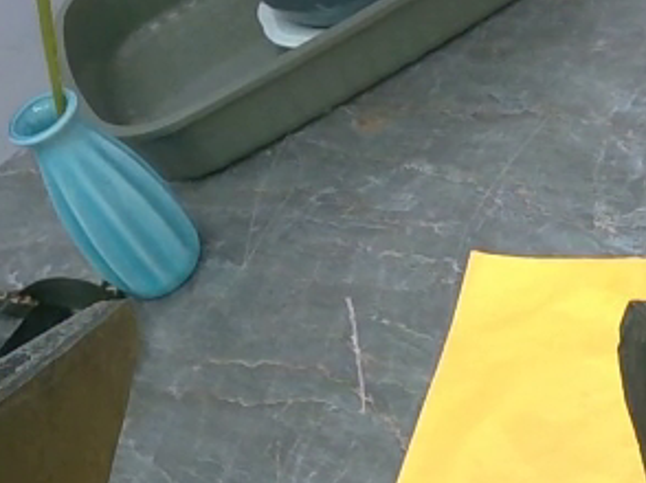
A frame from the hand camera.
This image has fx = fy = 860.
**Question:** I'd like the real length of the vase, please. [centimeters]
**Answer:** 12.6 cm.

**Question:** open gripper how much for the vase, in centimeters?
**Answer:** 5.3 cm.

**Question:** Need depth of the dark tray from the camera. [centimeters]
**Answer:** 65.7 cm.

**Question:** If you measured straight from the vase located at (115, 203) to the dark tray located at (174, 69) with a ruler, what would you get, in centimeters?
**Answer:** 24.0 cm.

